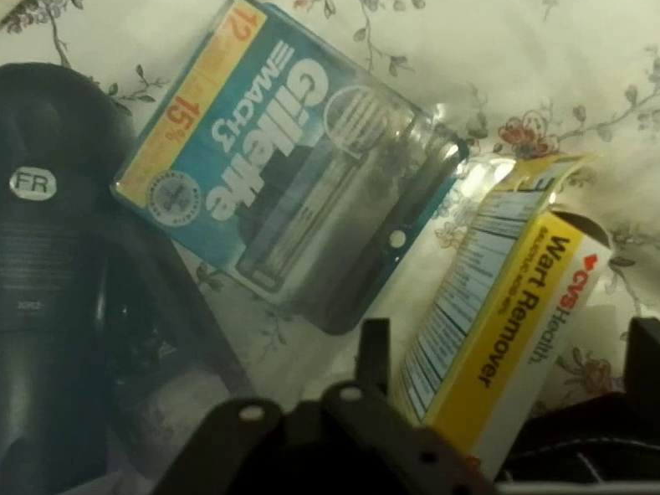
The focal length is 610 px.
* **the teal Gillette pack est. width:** 11.1 centimeters
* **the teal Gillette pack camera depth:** 22.7 centimeters
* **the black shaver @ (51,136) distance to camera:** 23.3 centimeters
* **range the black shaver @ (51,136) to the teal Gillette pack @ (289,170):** 9.3 centimeters
